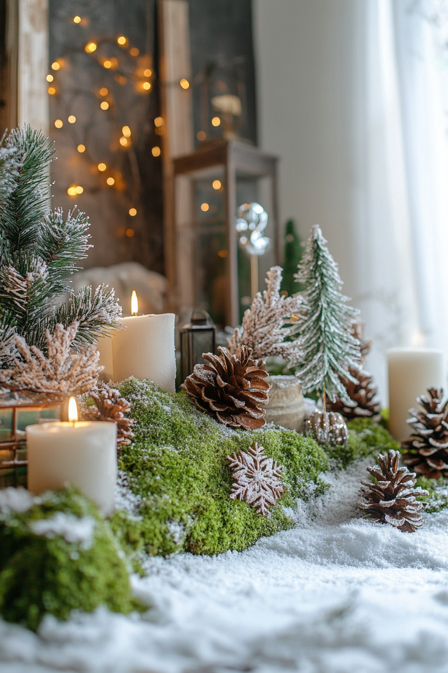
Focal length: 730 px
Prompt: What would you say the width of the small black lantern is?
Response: approx. 1.4 inches

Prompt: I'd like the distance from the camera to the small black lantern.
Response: approx. 28.6 inches

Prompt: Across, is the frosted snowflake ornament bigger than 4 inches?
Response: nope

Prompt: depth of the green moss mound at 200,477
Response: approx. 23.5 inches

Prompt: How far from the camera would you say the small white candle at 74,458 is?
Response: approx. 20.0 inches

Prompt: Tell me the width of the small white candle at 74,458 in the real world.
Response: approx. 2.6 inches

